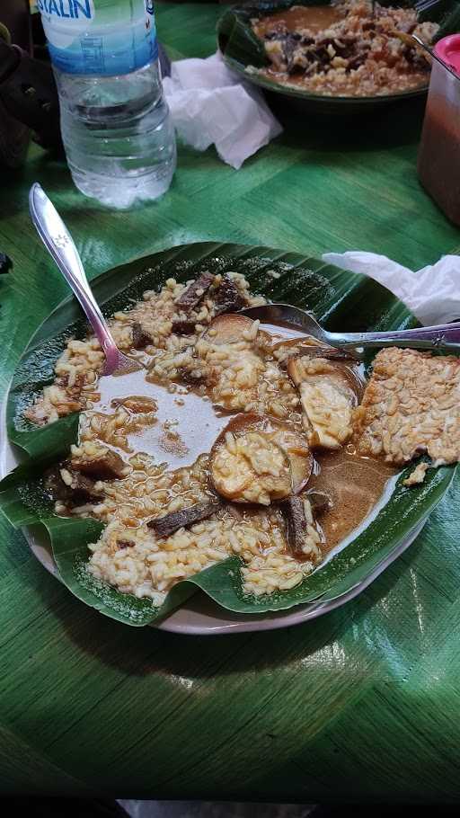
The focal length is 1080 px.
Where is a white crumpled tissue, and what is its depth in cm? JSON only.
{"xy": [218, 109], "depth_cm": 71.0}
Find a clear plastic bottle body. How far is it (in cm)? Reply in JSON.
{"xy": [118, 136], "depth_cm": 68.6}
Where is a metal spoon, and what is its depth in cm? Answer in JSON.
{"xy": [75, 276], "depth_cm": 53.9}
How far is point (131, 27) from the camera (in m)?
0.594
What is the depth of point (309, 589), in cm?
43.4
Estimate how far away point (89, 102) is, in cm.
67.7
